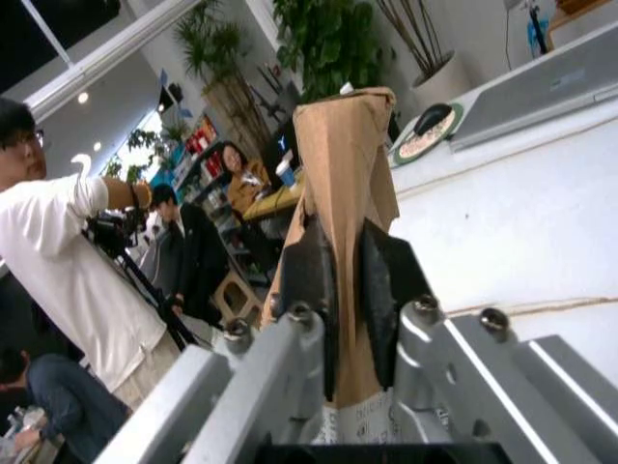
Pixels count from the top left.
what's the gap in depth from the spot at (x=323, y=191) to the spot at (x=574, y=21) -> 62.9 inches.
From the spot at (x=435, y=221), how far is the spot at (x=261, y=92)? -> About 140.8 inches.
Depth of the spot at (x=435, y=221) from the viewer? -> About 23.9 inches.
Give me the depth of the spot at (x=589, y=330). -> Close to 12.3 inches.
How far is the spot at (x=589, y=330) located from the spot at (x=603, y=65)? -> About 17.0 inches, straight-line.
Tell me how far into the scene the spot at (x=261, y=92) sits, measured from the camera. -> Approximately 151.4 inches.
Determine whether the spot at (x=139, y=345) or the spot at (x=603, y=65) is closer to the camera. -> Should be the spot at (x=603, y=65).
